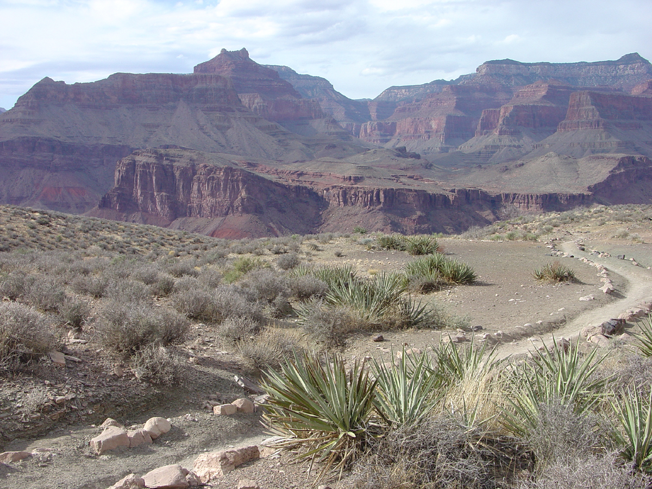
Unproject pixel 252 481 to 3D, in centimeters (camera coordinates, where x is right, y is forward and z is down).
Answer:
(-52, 338, 168)

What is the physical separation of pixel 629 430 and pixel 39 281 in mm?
8471

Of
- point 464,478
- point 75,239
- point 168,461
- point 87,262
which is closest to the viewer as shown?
point 464,478

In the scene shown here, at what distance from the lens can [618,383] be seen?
4.41 m

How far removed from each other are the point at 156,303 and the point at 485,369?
667 centimetres

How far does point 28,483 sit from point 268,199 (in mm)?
77162

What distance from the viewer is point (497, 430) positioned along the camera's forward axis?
3.65 metres

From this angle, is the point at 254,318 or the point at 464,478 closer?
the point at 464,478

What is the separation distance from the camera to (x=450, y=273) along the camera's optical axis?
11.9 meters

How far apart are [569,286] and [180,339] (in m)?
9.36

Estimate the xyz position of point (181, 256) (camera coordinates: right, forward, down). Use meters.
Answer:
(-6.88, 22.72, 0.56)

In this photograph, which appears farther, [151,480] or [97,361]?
[97,361]

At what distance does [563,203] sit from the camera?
76812 millimetres

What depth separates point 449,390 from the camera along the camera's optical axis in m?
4.05

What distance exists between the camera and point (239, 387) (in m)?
5.72

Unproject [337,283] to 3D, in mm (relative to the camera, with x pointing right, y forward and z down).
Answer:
(249, 10164, 840)

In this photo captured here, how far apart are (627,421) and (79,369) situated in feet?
16.5

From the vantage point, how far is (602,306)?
977 cm

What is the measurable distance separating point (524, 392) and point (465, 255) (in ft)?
43.4

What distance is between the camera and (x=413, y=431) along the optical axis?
3.40 meters

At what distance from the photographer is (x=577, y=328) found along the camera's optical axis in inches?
325

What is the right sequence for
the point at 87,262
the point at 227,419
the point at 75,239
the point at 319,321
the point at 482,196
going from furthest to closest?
the point at 482,196 → the point at 75,239 → the point at 87,262 → the point at 319,321 → the point at 227,419

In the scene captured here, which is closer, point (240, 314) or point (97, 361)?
point (97, 361)
